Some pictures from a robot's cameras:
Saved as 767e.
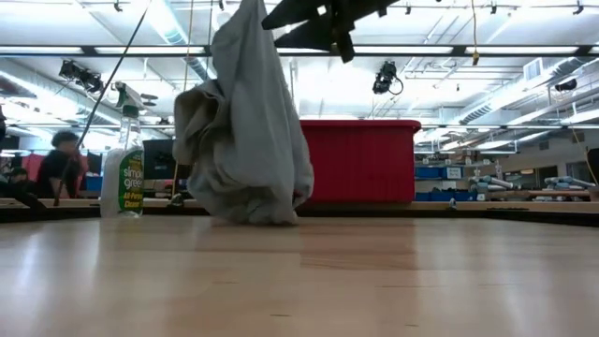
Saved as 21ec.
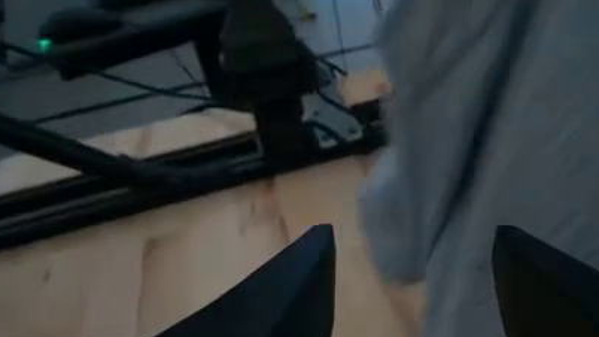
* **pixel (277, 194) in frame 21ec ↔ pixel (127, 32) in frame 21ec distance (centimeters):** 45.1
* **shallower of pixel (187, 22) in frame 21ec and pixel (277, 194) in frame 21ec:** pixel (277, 194) in frame 21ec
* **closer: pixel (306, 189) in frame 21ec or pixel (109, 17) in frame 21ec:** pixel (306, 189) in frame 21ec
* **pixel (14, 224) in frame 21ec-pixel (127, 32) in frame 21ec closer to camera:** pixel (14, 224) in frame 21ec
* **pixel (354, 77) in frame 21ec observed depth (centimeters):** 66.9
